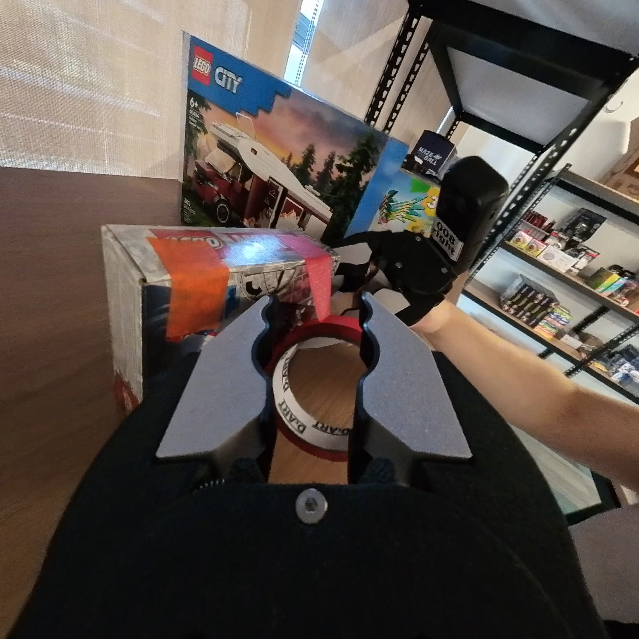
depth from camera for point (479, 106)
Write numbers in words.
Answer: One hundred fifty-seven centimetres
I'm trying to tell which is farther from the camera, point (613, 532) or point (412, 98).
Answer: Point (412, 98)
Compute the depth of point (389, 111) in camera coordinates. Write numbers in words.
Answer: One hundred six centimetres
Estimate the distance between the camera and point (552, 429). Write numbers in words.
Answer: Thirty-five centimetres
which of point (449, 432) and point (374, 205) does the camera see from farther away
Answer: Point (374, 205)
